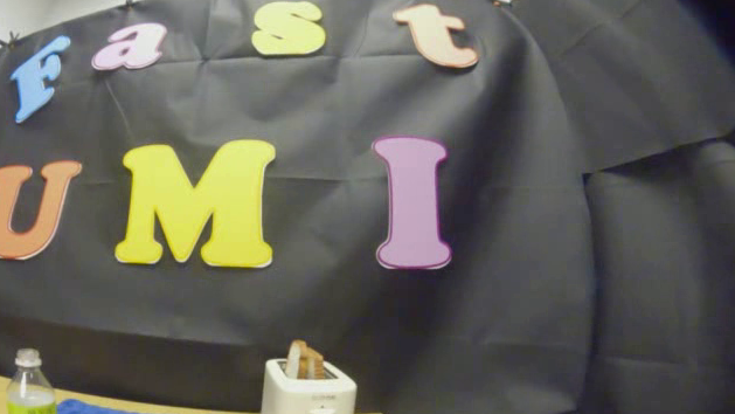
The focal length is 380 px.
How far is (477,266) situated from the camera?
2.633 feet

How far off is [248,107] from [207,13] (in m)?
0.475

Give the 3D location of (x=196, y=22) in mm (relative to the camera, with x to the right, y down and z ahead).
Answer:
(-434, -684, 1004)

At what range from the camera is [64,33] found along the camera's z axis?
0.991m

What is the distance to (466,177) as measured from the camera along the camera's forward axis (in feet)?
2.817

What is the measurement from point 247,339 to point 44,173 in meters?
0.762

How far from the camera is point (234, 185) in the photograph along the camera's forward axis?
809 mm

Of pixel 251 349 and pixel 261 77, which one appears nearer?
pixel 251 349

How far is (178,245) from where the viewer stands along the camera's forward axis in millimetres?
756

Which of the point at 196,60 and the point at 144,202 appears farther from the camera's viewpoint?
the point at 196,60

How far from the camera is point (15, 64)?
0.927m

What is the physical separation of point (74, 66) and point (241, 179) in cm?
79.9

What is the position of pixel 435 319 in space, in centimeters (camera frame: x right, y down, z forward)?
(15.2, 25.1, 77.5)

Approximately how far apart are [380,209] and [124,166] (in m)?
0.616

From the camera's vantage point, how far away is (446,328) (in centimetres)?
77.0

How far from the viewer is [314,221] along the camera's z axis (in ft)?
2.613

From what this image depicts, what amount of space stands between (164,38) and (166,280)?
847 millimetres

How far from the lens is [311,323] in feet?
2.435

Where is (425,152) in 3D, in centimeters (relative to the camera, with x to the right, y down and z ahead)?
(13.4, -13.8, 85.0)

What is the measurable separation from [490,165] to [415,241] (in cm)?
29.0

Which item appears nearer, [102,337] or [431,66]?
[102,337]
